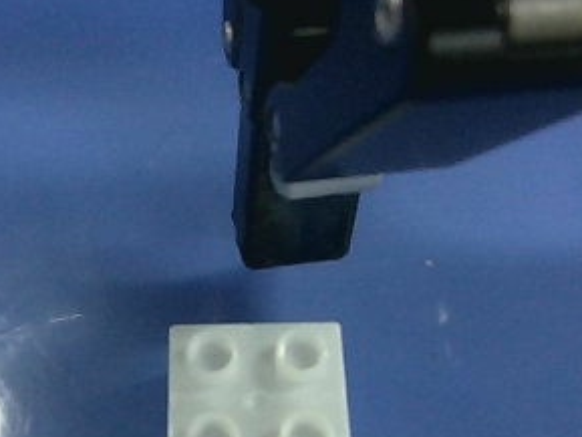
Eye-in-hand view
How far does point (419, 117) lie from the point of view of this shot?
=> Roughly 93 millimetres from the viewpoint.
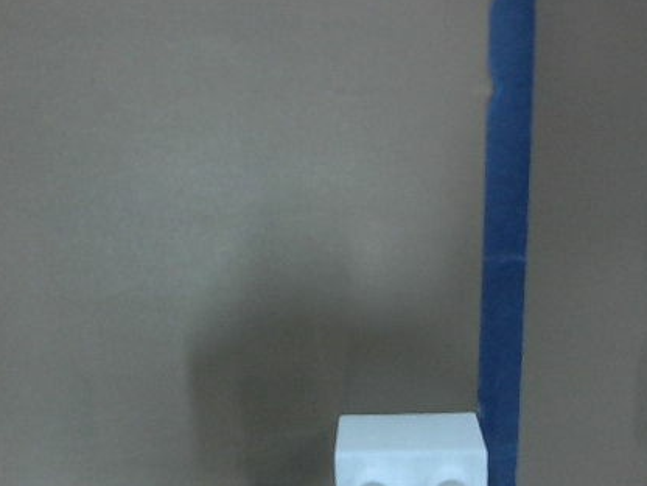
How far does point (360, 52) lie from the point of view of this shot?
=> Roughly 154 millimetres from the viewpoint.
